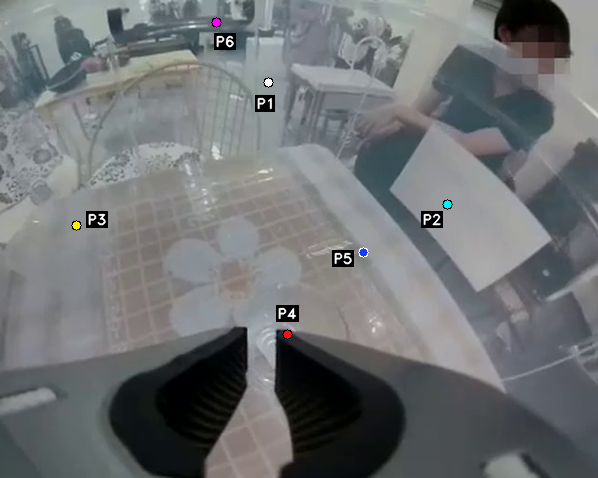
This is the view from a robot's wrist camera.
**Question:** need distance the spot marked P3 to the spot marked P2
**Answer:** 500 mm

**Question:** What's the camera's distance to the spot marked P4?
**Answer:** 104 mm

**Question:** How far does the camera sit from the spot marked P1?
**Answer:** 285 mm

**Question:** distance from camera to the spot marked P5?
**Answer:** 340 mm

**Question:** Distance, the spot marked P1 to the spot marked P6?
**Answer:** 120 mm

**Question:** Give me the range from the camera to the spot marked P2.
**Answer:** 210 mm

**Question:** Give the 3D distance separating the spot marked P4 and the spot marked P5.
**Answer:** 259 mm

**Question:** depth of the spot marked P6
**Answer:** 176 mm

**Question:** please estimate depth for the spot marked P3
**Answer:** 240 mm

